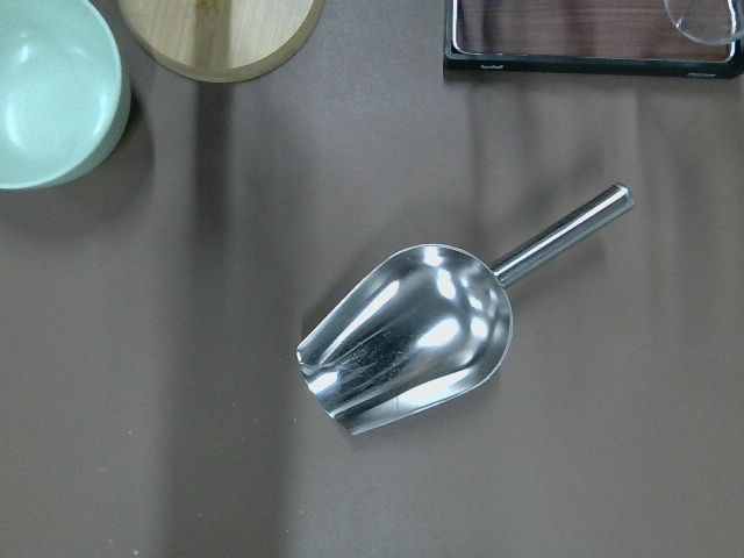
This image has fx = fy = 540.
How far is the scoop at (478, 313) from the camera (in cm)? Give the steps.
Physical span ≈ 7.9 cm
Endpoints: (450, 247), (500, 365)
Span in the image = √((500 - 450)² + (365 - 247)²) = 128 px
Distance from the camera = focal length × physical span / span in the image = 540 × 7.9 / 128 = 33.3 cm
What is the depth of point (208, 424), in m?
0.37
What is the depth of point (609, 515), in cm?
36.8
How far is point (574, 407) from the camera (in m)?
0.37
